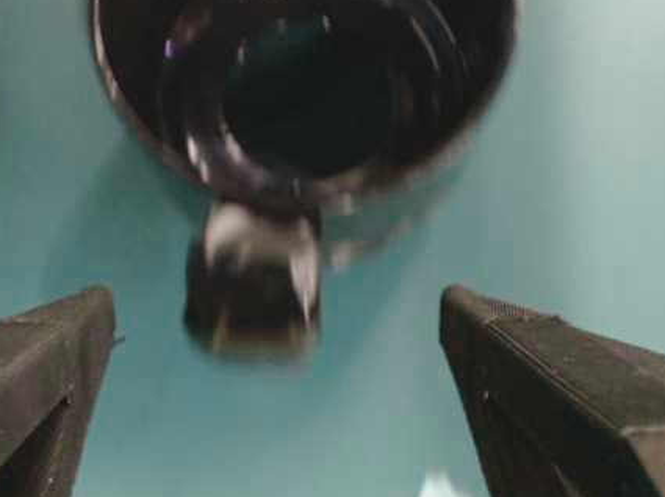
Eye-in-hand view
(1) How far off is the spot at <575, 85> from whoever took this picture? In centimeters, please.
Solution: 23.2
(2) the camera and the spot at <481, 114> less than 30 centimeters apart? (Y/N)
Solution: Y
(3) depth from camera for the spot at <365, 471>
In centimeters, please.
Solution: 21.3
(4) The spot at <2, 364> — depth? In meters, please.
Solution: 0.115
